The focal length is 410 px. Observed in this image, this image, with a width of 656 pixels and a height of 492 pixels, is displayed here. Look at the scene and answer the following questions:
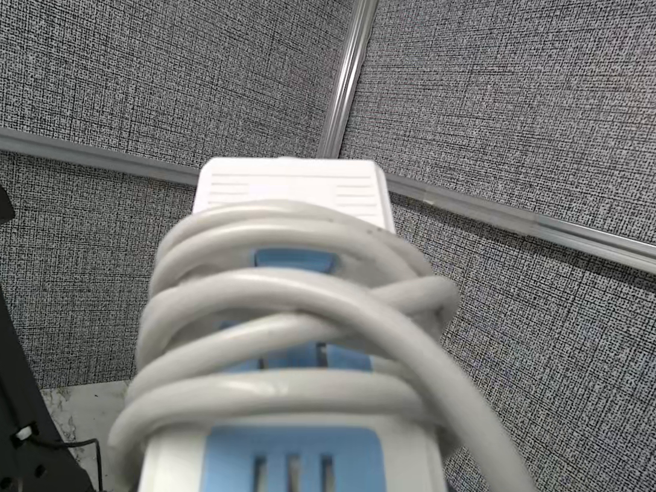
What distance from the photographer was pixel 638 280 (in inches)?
21.24

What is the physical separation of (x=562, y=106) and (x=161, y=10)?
0.662m

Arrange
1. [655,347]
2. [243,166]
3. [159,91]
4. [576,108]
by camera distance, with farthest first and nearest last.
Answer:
[159,91], [576,108], [655,347], [243,166]

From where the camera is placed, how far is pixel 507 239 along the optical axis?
0.669 m

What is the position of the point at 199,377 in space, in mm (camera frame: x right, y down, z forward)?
(-23, 22, 70)

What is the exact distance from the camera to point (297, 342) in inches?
2.87

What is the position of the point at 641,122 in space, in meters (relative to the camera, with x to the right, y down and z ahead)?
(0.396, -0.144, 0.561)

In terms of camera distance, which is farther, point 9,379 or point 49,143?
point 49,143

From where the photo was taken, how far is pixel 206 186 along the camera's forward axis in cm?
10.8

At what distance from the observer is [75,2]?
61.7 centimetres

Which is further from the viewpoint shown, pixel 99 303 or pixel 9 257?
pixel 99 303

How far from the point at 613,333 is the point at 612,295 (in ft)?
0.150

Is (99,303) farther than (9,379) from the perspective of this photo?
Yes

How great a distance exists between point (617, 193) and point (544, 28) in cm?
26.9

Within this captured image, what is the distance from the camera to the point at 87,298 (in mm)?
737

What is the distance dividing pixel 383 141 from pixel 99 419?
0.738 m

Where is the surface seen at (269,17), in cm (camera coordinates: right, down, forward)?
(-12.2, -42.4, 82.4)

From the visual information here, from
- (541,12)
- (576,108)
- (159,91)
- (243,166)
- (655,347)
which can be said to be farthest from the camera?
(159,91)

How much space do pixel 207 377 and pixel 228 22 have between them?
2.746 feet

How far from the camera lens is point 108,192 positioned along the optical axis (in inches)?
28.13

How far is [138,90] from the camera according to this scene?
703 mm

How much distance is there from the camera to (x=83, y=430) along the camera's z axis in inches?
23.96

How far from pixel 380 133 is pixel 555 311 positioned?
18.78 inches
